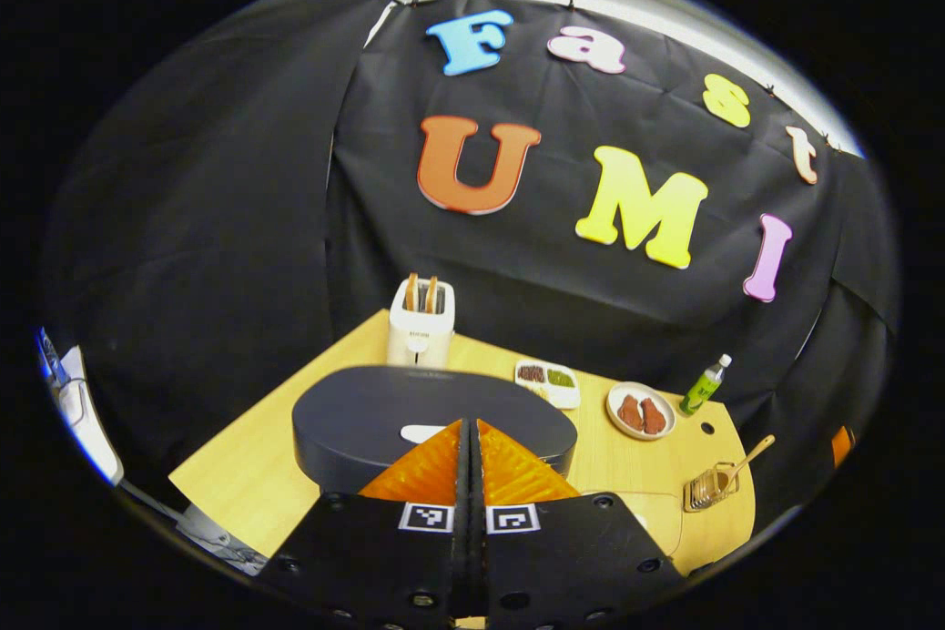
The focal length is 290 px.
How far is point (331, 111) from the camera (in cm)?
53.1
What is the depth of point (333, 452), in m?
0.124
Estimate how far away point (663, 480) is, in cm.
37.3
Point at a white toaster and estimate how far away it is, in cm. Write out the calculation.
Position in the image: (421, 325)
Endpoints: (388, 318), (453, 323)
Size in the image = sqrt((453 - 388)**2 + (323 - 318)**2) = 65 px
Actual size ~ 11.2 cm
Distance = focal length * actual size / size in the image = 290 * 11.2 / 65 = 50.0 cm
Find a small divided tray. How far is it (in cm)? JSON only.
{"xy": [547, 381], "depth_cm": 61.6}
